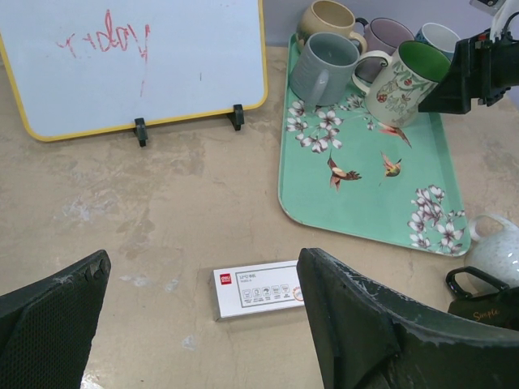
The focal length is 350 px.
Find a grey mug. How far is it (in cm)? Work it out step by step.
Position in the image: (332, 53)
Edge pixels: (298, 96), (351, 42)
Apparent size = sqrt((351 - 298)^2 + (96 - 42)^2) = 76 px
Physical size: about 12.7 cm
Depth = focal length * physical size / apparent size = 350 * 12.7 / 76 = 58.5 cm
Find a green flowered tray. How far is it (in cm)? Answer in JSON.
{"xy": [368, 184], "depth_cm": 55.5}
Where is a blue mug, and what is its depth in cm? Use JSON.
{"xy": [437, 36], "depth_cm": 64.4}
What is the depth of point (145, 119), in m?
0.499
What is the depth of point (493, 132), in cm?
69.0
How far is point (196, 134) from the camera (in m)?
0.542
